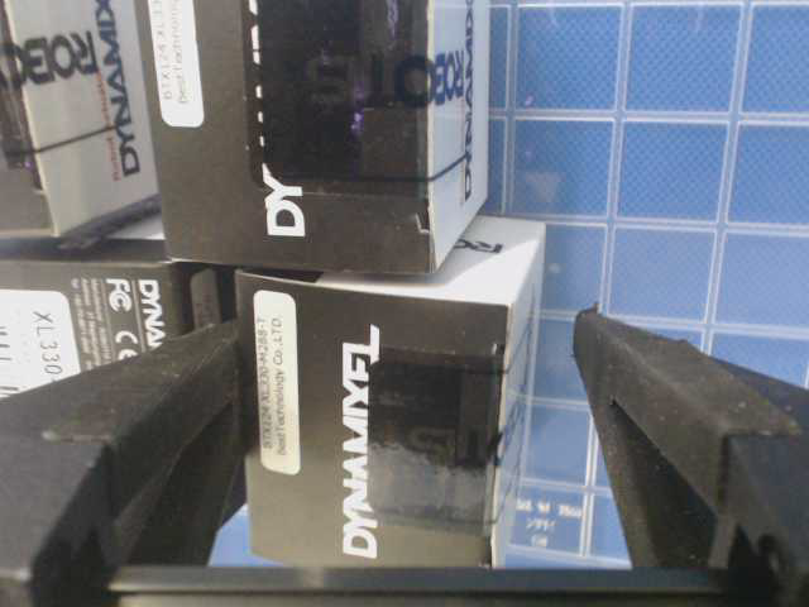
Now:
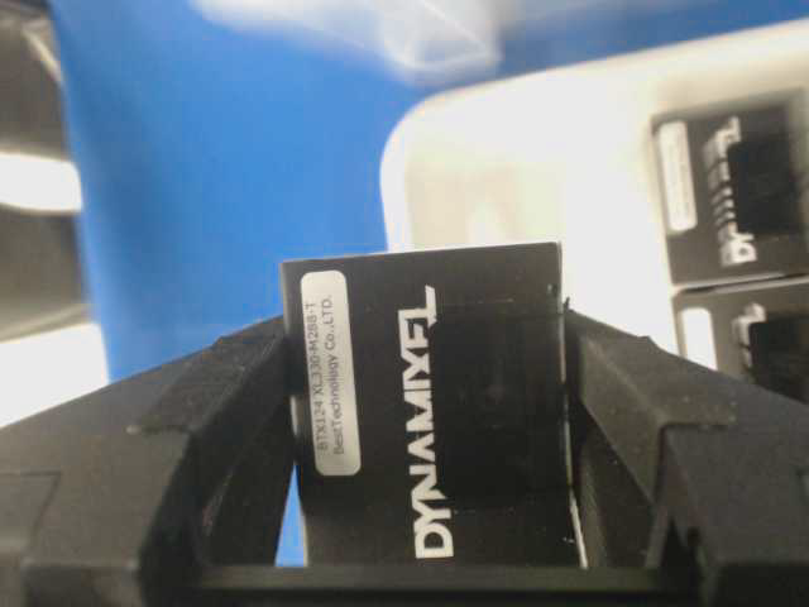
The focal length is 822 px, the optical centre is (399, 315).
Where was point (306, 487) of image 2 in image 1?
moved
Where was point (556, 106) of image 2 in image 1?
out of view
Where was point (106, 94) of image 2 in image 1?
out of view
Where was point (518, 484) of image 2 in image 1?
moved
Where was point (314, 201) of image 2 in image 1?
out of view
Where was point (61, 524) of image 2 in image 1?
on the gripper
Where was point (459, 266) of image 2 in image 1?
moved
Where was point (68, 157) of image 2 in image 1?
out of view
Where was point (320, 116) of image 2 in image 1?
out of view
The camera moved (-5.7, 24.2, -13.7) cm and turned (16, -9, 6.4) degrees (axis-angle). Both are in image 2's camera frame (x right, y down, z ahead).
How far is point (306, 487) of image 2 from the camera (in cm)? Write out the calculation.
In image 1: it moved, so can't triangulate
Depth by eye ~ 13.8 cm
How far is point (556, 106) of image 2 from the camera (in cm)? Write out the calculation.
In image 1: out of view, so can't triangulate
Depth by eye ~ 30.8 cm
